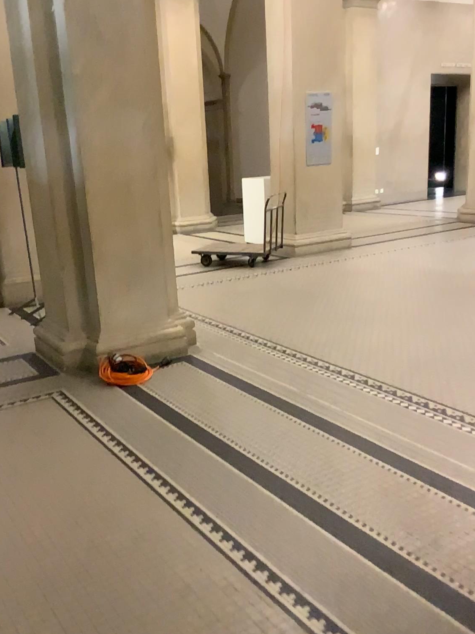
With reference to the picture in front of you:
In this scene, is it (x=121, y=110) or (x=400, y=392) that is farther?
(x=121, y=110)

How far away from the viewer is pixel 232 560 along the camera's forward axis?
254 cm

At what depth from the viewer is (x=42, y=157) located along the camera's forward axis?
4.62 m

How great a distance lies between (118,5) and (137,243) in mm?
1570

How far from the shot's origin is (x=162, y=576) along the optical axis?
2466mm

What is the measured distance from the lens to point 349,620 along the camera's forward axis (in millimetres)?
2179

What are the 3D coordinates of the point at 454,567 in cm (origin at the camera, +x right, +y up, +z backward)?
(78, -90, -242)

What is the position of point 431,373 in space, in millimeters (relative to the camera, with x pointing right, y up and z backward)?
(1268, -368, -4406)

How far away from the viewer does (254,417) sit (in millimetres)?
3909

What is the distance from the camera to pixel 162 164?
4874 millimetres

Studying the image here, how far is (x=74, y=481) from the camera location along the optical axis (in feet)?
10.6

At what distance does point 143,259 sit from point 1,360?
130 centimetres

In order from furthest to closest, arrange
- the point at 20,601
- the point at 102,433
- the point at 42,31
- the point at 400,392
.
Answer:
the point at 42,31, the point at 400,392, the point at 102,433, the point at 20,601

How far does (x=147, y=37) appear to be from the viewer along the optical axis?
4607 mm

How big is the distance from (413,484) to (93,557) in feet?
4.68

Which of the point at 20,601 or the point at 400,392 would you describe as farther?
the point at 400,392

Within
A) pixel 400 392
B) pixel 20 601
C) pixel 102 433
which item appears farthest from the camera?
pixel 400 392

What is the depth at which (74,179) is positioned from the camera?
460 cm

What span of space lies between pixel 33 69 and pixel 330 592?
3.73m

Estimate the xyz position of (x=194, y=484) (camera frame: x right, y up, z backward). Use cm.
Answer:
(-20, -78, -314)

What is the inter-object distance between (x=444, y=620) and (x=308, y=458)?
1.25 m

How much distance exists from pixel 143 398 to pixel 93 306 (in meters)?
0.85

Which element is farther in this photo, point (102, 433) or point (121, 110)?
point (121, 110)
